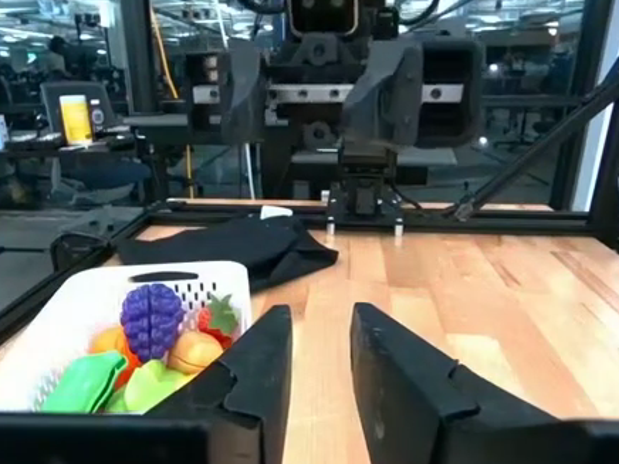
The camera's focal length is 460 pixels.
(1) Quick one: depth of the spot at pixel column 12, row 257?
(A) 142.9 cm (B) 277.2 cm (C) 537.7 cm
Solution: B
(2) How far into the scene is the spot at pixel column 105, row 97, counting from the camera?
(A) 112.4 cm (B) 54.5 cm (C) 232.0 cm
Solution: C
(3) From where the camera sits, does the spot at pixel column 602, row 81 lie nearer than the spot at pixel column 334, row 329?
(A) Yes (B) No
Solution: B
